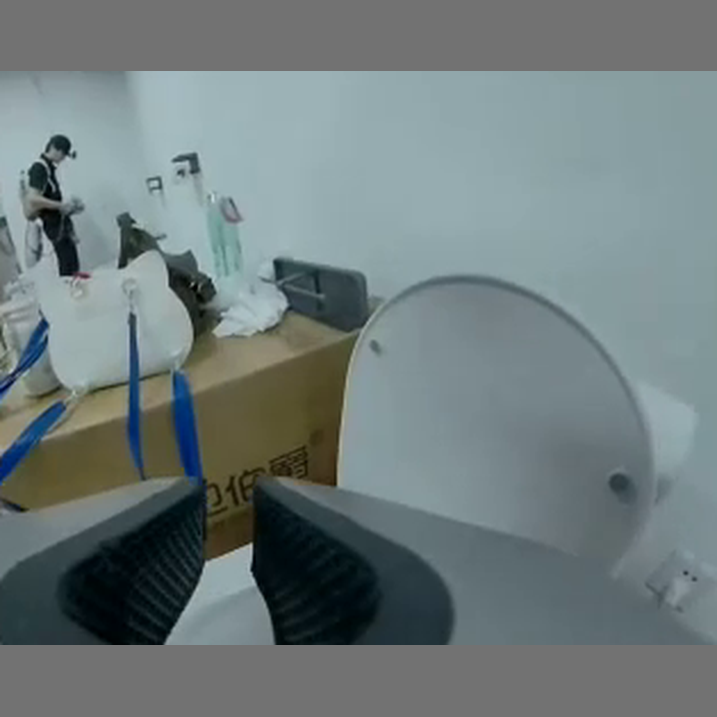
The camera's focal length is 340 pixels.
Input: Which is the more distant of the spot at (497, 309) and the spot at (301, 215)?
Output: the spot at (301, 215)
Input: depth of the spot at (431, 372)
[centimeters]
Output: 39.5 cm
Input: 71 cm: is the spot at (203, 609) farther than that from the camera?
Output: no
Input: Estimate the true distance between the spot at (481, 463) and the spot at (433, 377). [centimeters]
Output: 10.0 cm
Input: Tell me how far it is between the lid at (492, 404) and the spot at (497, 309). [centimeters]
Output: 8.9 cm
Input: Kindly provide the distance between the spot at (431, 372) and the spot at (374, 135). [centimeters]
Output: 48.3 cm
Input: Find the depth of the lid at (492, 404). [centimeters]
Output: 34.5 cm
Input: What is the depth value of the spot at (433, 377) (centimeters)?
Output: 39.4 cm
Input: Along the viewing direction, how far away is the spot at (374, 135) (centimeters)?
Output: 60.7 cm
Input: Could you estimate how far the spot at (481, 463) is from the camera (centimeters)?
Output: 36.9 cm
